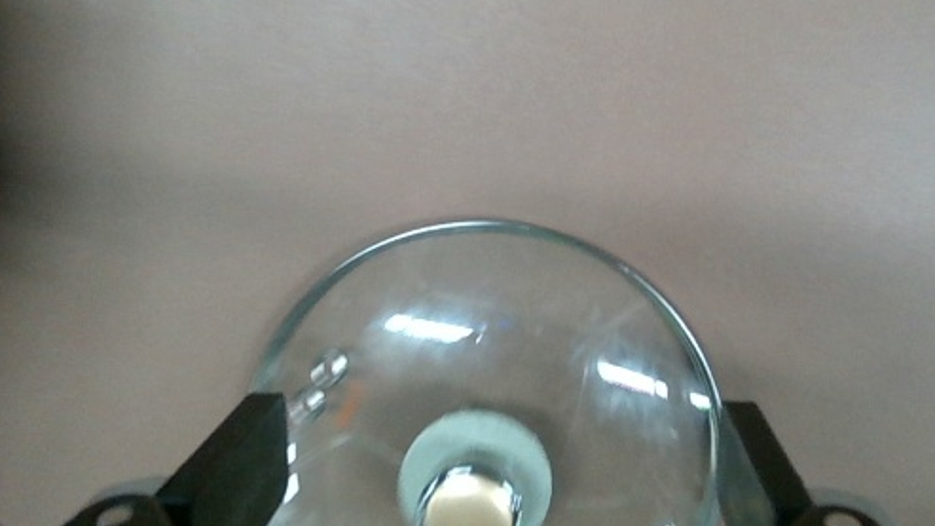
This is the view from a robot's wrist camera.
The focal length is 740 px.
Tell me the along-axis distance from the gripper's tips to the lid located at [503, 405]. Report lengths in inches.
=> Roughly 8 inches.
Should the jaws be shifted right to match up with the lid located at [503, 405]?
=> No.
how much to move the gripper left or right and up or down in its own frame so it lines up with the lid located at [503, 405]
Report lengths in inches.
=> 1 inch to the left and 3 inches down.
